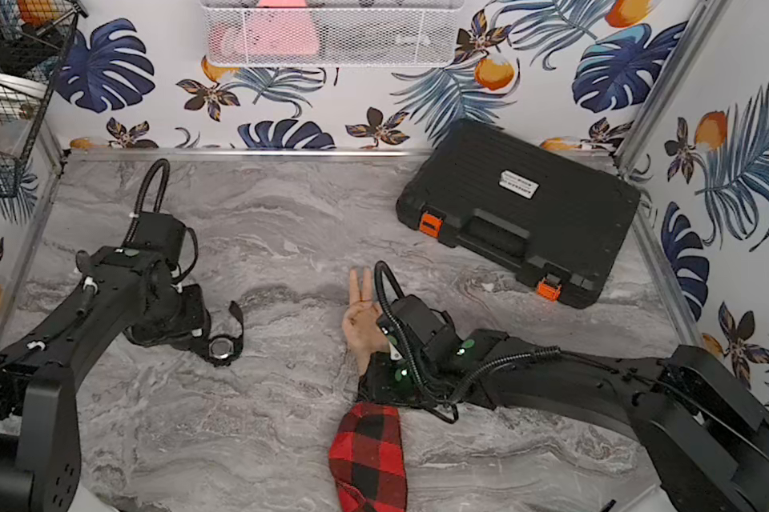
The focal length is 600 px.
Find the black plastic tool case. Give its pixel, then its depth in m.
(549, 215), 1.088 m
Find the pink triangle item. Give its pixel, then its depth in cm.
(283, 16), 93.8 cm
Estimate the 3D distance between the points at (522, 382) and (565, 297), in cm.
45.8
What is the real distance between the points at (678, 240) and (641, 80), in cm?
31.3
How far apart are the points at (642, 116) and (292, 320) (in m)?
0.793
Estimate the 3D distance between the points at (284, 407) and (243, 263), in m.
0.277
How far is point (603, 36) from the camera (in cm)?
106.2
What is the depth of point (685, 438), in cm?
45.4
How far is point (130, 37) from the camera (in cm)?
106.4
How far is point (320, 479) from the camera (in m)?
0.837
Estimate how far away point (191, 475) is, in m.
0.847
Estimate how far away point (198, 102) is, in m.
1.196
